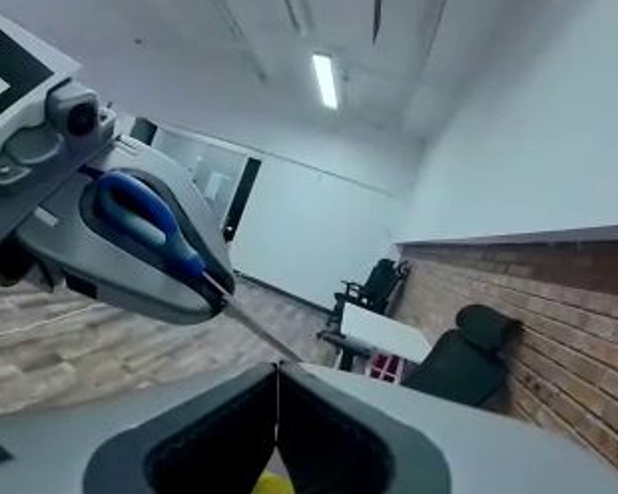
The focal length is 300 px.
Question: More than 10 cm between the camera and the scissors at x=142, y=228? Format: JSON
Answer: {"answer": true}

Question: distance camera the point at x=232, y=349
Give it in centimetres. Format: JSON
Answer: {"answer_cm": 234.7}

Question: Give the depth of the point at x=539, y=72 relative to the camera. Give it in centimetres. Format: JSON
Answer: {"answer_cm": 102.3}

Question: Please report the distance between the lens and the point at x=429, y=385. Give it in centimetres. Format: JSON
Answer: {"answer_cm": 111.9}

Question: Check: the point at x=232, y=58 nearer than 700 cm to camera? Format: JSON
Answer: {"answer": true}

